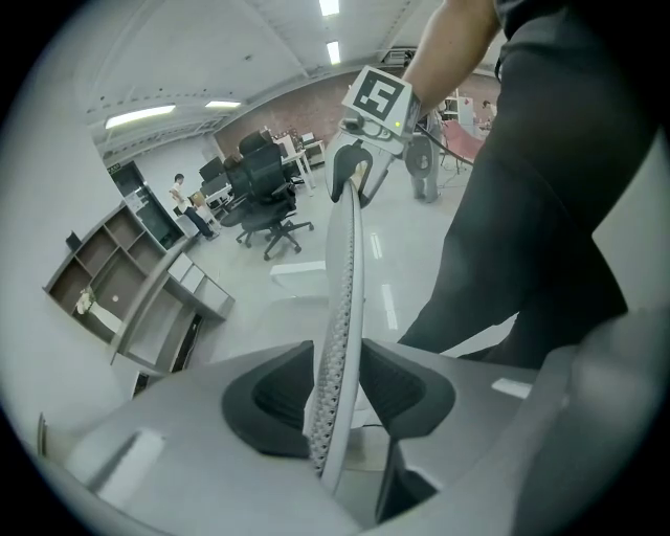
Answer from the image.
Find the depth of point x=429, y=225.
A) 3.08 metres
B) 0.66 metres
C) 1.42 metres
D) 0.30 metres

C)

Say the depth of point x=252, y=186.
A) 0.79 metres
B) 0.39 metres
C) 1.62 metres
D) 3.30 metres

C)

Range to point x=203, y=260?
A) 0.38 metres
B) 1.29 metres
C) 0.71 metres
D) 2.37 metres

D)

What distance separates point x=220, y=243 from the camera?
A) 6.54 metres
B) 4.11 metres
C) 1.62 metres
D) 2.58 metres

D)

What is the distance between point x=252, y=186 and point x=401, y=217, measured point to point?
A) 16.92 metres
B) 3.71 metres
C) 1.74 metres
D) 7.93 metres

C)

